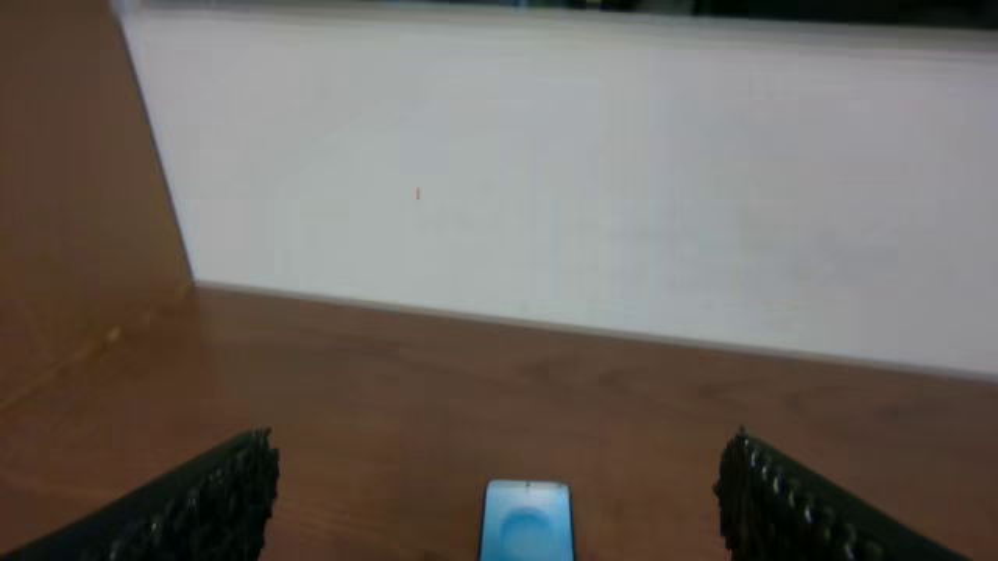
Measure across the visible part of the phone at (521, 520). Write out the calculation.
True size ≈ 7.2 cm
Edges: (484, 520), (571, 520)
Size in pixels = 571 - 484 = 87 px
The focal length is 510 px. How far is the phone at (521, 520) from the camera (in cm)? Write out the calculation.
Depth = focal length · true size / size in pixels = 510 · 7.2 / 87 = 42.2 cm
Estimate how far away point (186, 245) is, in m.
0.709
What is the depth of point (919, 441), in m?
0.519
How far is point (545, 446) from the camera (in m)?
0.494
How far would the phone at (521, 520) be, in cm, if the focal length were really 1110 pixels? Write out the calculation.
Depth = focal length · true size / size in pixels = 1110 · 7.2 / 87 = 91.9 cm
